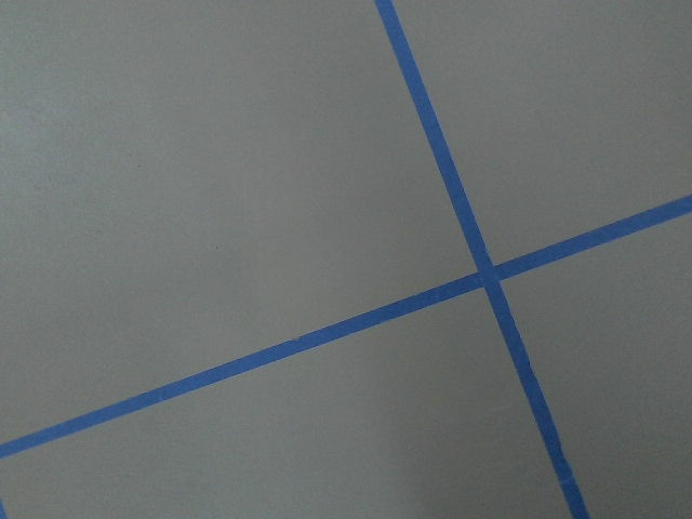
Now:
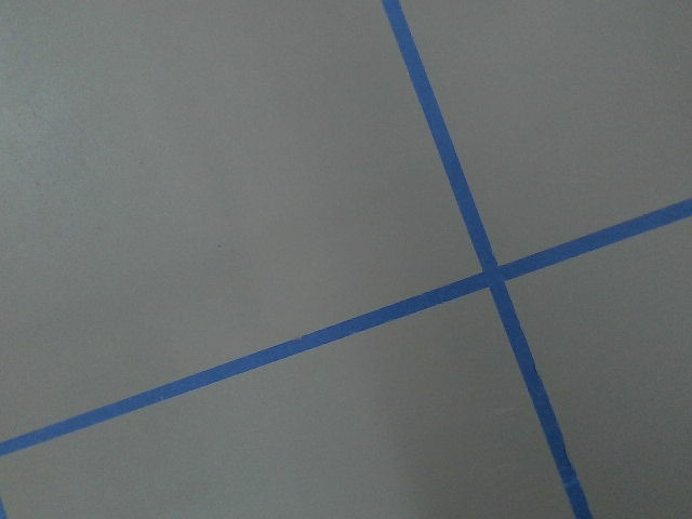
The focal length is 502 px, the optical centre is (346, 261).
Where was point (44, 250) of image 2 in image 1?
[44, 253]
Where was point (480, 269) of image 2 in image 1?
[475, 269]
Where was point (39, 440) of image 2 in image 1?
[39, 442]
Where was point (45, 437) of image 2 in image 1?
[45, 439]
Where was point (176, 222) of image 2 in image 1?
[174, 224]
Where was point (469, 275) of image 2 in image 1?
[464, 274]
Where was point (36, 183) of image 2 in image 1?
[35, 186]
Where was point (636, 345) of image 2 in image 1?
[630, 343]
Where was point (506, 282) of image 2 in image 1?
[500, 282]
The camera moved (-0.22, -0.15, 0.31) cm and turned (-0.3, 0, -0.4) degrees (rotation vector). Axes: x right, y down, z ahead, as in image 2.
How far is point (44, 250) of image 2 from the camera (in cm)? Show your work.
In image 1: (44, 253)
Lens distortion: small
Without the rotation = (44, 253) rotated by (0.3, 0, 0.4) degrees = (44, 248)
Shift in y = 248 - 250 = -2 px, too small to triangulate
Depth by eye: about 36.6 cm
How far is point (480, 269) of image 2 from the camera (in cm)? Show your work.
In image 1: (475, 269)
Lens distortion: small
Without the rotation = (475, 269) rotated by (0.3, 0, 0.4) degrees = (475, 267)
Shift in x = 475 - 480 = -5 px, too small to triangulate
Depth by eye: about 32.1 cm
